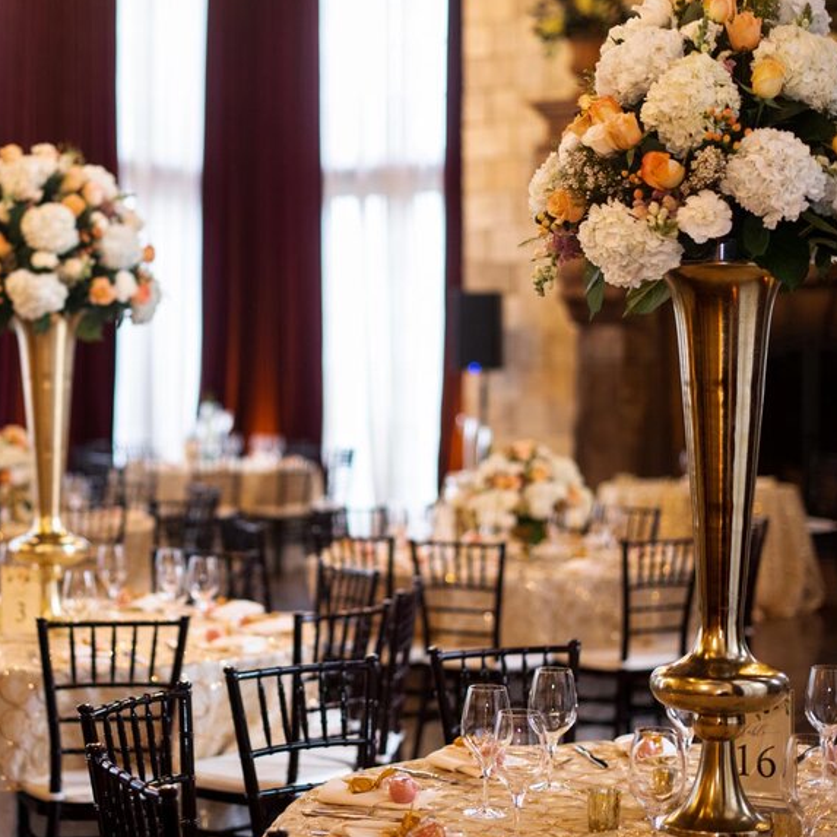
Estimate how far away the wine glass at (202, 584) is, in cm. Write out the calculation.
Edges: (203, 555), (203, 607)
Real span ≈ 17.6 cm
Span in pixels = 607 − 555 = 52 px
Focal length ≈ 1720 px
Distance from the camera = focal length × real span / span in pixels = 1720 × 17.6 / 52 = 582.2 cm
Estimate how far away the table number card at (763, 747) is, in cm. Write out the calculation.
Edges: (786, 694), (772, 800)
Real span ≈ 19.2 cm
Span in pixels = √((786 − 772)² + (800 − 694)²) = 107 px
Distance from the camera = focal length × real span / span in pixels = 1720 × 19.2 / 107 = 308.6 cm
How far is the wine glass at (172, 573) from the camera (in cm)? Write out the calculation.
Edges: (171, 547), (171, 599)
Real span ≈ 17.5 cm
Span in pixels = 599 − 547 = 52 px
Distance from the camera = focal length × real span / span in pixels = 1720 × 17.5 / 52 = 578.8 cm
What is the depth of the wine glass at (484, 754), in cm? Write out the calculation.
Edges: (486, 684), (480, 819)
Real span ≈ 24.3 cm
Span in pixels = √((486 − 480)² + (819 − 684)²) = 135 px
Distance from the camera = focal length × real span / span in pixels = 1720 × 24.3 / 135 = 309.6 cm
